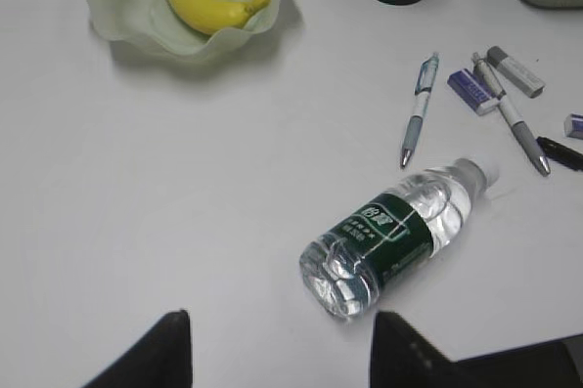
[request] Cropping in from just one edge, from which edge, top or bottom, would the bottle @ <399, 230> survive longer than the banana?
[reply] top
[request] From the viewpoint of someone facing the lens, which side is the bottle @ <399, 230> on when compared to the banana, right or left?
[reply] left
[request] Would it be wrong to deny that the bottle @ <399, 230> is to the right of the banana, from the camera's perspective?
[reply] yes
